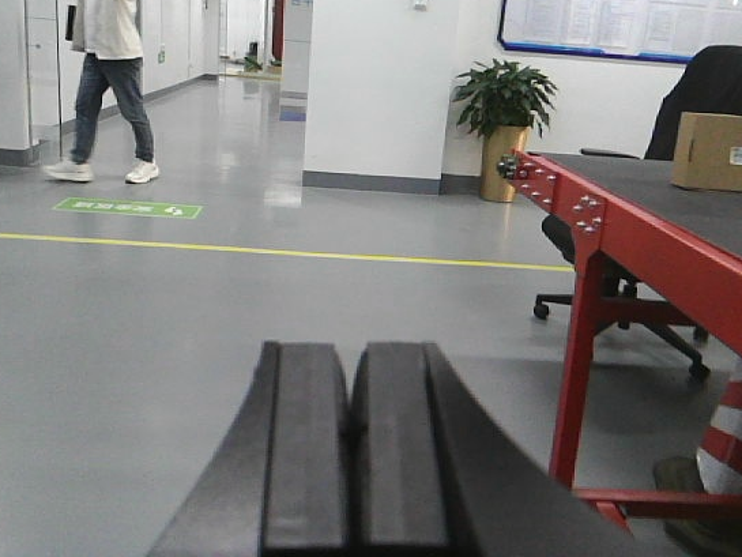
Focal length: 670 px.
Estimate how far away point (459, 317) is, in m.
2.467
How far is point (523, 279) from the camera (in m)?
2.922
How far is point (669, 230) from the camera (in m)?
1.025
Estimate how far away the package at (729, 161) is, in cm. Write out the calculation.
True span ≈ 14.5 cm
Edges: (728, 189), (732, 116)
Apparent span = sqrt((732 - 728)^2 + (189 - 116)^2) = 73 px
Depth = focal length * true span / apparent span = 670 * 14.5 / 73 = 133.1 cm
